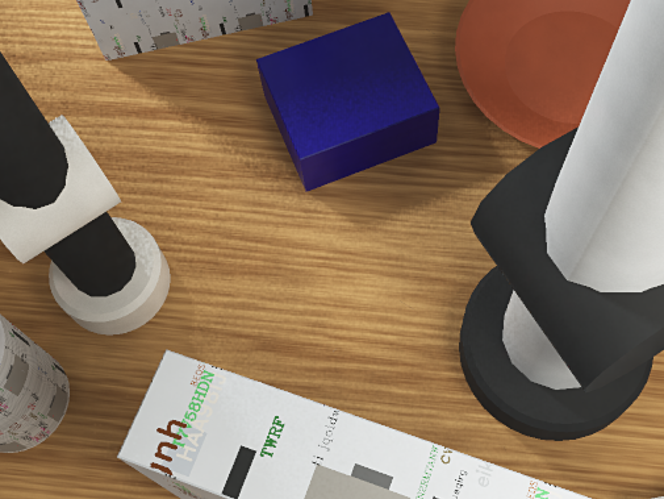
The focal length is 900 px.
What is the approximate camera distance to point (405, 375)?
587 mm

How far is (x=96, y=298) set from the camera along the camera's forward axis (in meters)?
0.583

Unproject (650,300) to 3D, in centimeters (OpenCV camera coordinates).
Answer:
(13.7, 2.2, 38.5)

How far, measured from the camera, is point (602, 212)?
34.2cm

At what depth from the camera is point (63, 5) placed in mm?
719

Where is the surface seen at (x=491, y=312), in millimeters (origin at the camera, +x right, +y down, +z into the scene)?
(99, 39, 563)

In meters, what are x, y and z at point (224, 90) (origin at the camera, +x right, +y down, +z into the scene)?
(-0.081, -0.119, 0.680)

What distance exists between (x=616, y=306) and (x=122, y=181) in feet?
1.271

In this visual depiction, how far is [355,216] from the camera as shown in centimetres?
63.3

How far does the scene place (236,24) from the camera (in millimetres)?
690

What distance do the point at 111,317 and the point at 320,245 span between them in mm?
147

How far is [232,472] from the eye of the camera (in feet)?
1.244

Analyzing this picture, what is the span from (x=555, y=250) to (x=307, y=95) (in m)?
0.267

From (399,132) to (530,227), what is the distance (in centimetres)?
21.8

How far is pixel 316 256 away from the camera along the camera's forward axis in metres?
0.623

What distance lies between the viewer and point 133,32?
2.206 ft
